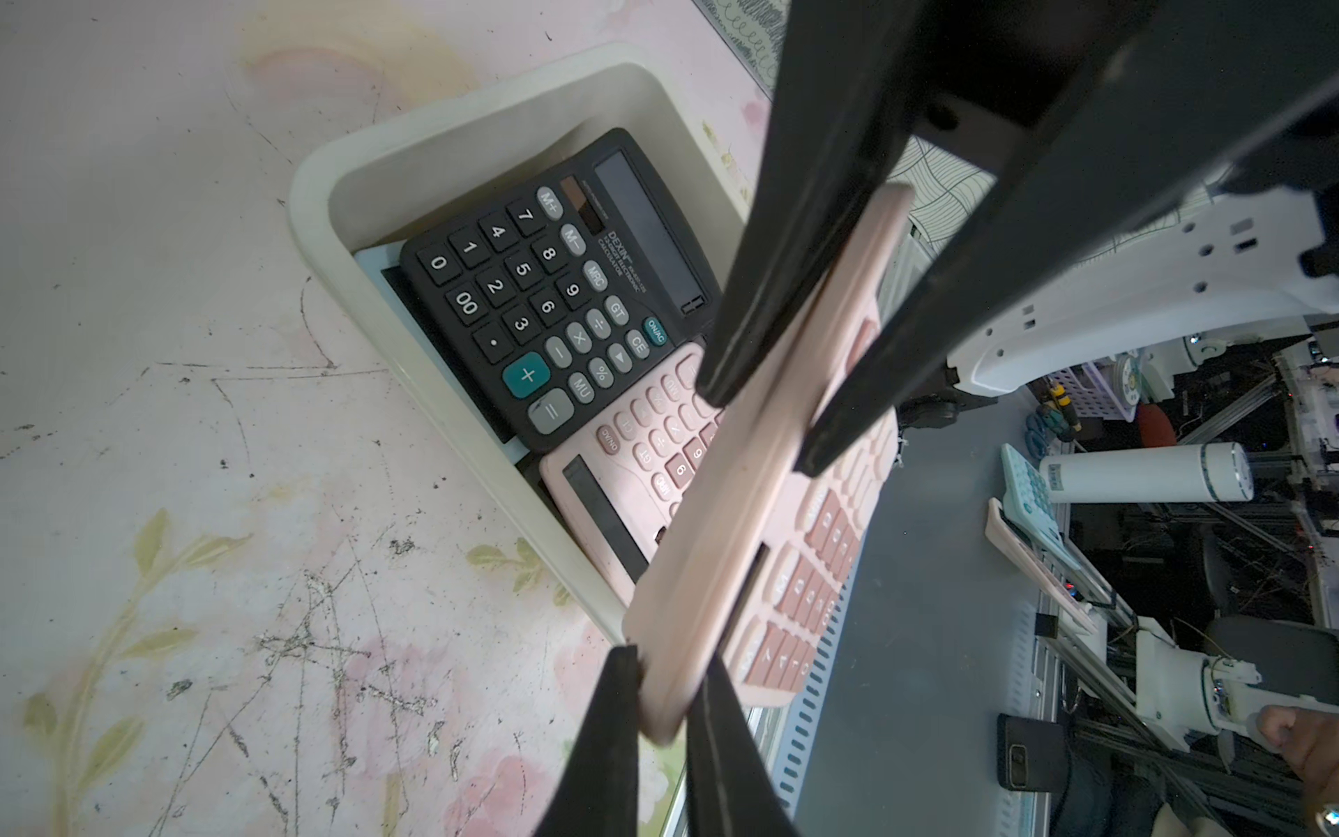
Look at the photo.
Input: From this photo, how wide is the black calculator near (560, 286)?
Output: 6.1 in
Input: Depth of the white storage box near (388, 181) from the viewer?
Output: 7.8 in
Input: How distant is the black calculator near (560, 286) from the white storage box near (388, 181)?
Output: 3.4 in
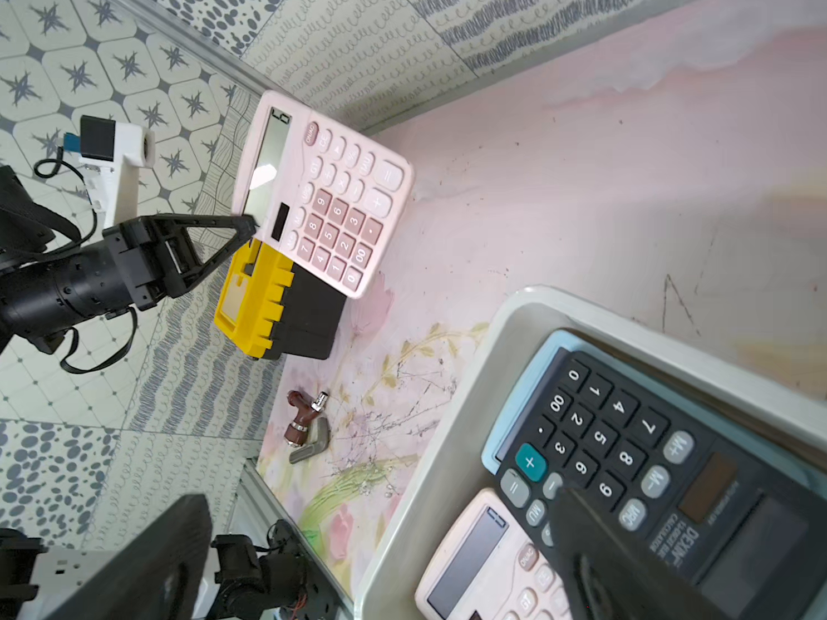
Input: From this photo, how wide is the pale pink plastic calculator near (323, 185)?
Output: 5.9 in
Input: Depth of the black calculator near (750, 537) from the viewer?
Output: 6.7 in
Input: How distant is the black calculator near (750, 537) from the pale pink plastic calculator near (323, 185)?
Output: 12.7 in
